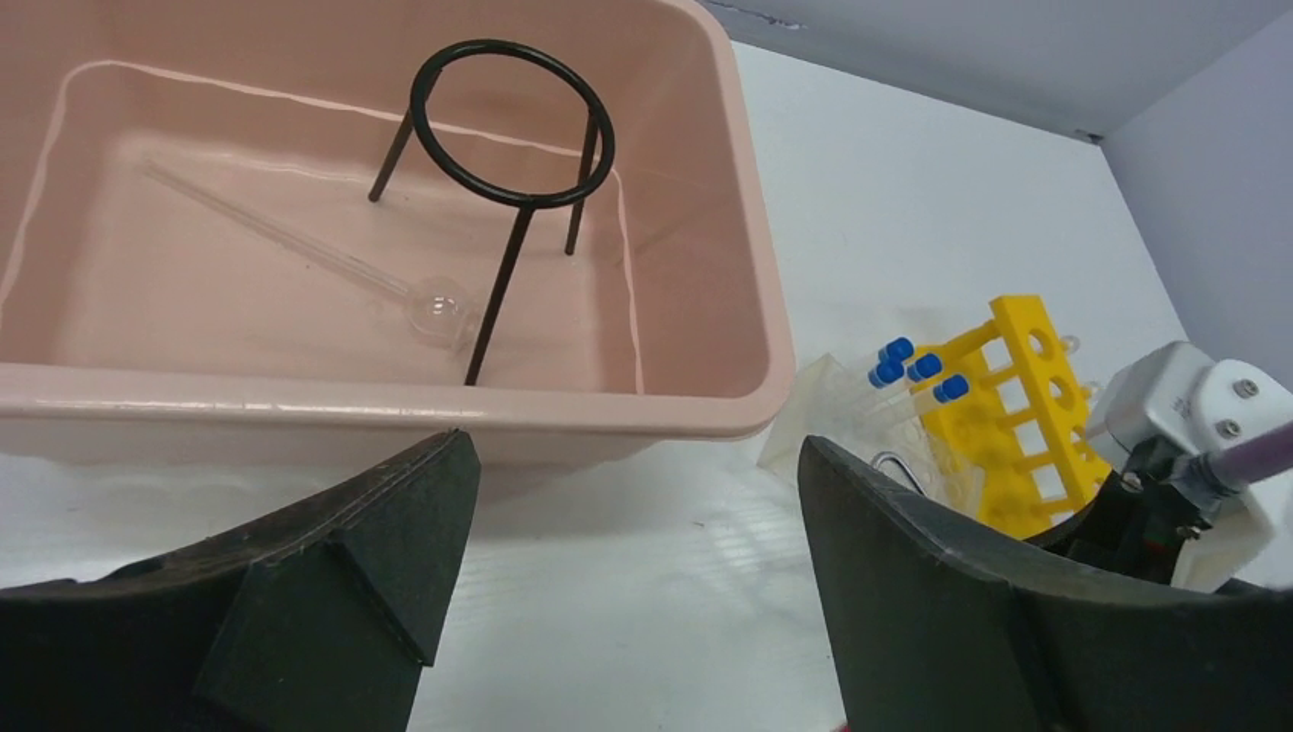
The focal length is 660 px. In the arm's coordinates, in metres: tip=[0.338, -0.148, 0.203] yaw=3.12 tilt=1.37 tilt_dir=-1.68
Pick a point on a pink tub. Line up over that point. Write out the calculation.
Pink tub: pixel (200, 349)
Going straight down, the gripper lands at: (484, 577)
Gap right in the picture ≈ -0.141 m
Gap up in the picture ≈ 0.088 m
Picture right, in the arm's axes = (cos(yaw), sin(yaw)) = (cos(3.12), sin(3.12)) = (-1.000, 0.022)
Picture up, in the arm's axes = (-sin(yaw), cos(yaw)) = (-0.022, -1.000)
Move = gap right · picture right + gap up · picture up = -0.141 · (-1.000, 0.022) + 0.088 · (-0.022, -1.000) = (0.139, -0.091) m
Goal = tip + move = (0.338, -0.148) + (0.139, -0.091) = (0.477, -0.239) m
Distance to move = √(0.139² + (-0.091)²) = 0.166 m
Lined up before moving (within 0.02 m)? 0.166 ≥ 0.02, so no
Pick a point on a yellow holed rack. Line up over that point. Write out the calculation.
Yellow holed rack: pixel (972, 423)
Going straight down, the gripper lands at: (484, 577)
Gap right in the picture ≈ 0.324 m
Gap up in the picture ≈ 0.127 m
Picture right, in the arm's axes = (cos(yaw), sin(yaw)) = (cos(3.12), sin(3.12)) = (-1.000, 0.022)
Picture up, in the arm's axes = (-sin(yaw), cos(yaw)) = (-0.022, -1.000)
Move = gap right · picture right + gap up · picture up = 0.324 · (-1.000, 0.022) + 0.127 · (-0.022, -1.000) = (-0.327, -0.120) m
Goal = tip + move = (0.338, -0.148) + (-0.327, -0.120) = (0.011, -0.268) m
Distance to move = √((-0.327)² + (-0.120)²) = 0.348 m
Lined up before moving (within 0.02 m)? 0.348 ≥ 0.02, so no
